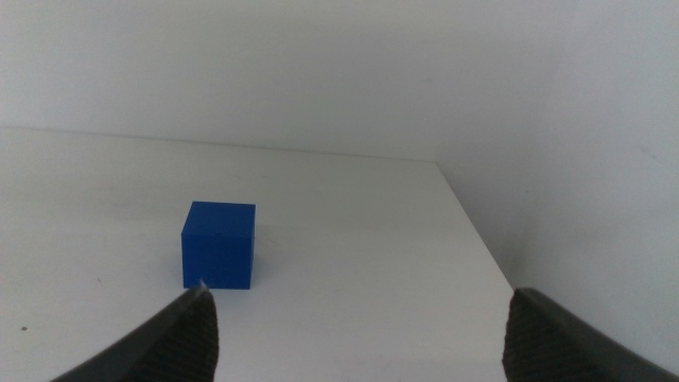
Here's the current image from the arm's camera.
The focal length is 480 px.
- distance camera the blue cube at x=220, y=244
- Approximately 14.3 inches.
- Could you estimate how far point x=170, y=71 is from the camera?
- Somewhere near 23.7 inches.
- How far is point x=424, y=352 from me, looking through this camera?
- 13.6 inches, roughly.
- Please tell me whether point x=45, y=41 or point x=107, y=279 is farther from the camera.
- Point x=45, y=41 is deeper.
- depth from camera for point x=72, y=137
- 24.3 inches.
